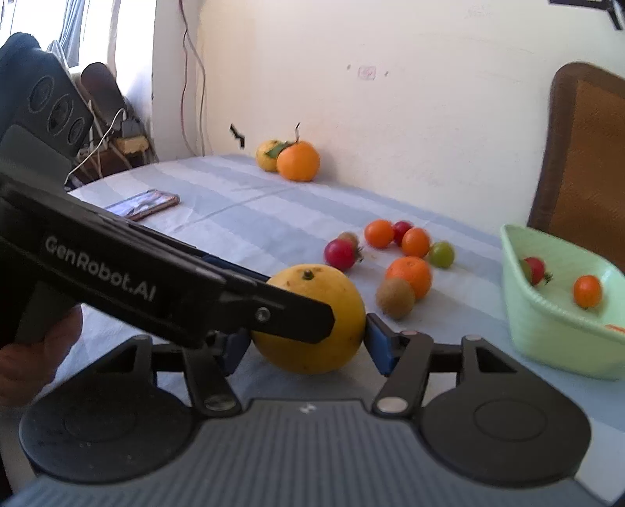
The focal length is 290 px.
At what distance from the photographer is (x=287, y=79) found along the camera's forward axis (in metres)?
0.54

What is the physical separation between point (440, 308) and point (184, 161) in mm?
636

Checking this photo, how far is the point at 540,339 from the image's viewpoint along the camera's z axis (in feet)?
0.45

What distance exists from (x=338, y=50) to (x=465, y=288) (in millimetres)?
466

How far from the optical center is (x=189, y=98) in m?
0.72

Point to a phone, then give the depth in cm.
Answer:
(143, 204), 35.4 cm

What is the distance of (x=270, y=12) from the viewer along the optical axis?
0.48m

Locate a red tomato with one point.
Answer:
(340, 254)

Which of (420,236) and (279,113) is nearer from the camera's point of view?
(420,236)

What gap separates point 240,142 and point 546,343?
0.74 m

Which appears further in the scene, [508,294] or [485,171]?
[485,171]

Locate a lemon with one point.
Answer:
(266, 153)

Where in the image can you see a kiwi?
[395, 298]

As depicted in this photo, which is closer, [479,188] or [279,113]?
[479,188]

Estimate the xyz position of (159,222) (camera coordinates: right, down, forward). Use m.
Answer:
(-0.183, -0.035, 0.320)

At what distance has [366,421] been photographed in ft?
0.16

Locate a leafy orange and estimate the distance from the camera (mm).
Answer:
(299,161), 496 mm

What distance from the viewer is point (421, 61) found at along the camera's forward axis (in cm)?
36.6

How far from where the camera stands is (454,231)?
0.37 m

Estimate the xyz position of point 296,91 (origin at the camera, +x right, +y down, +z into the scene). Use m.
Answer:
(-0.027, -0.333, 0.539)

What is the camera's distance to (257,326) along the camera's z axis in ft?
0.31

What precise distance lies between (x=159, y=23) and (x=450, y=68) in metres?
0.76
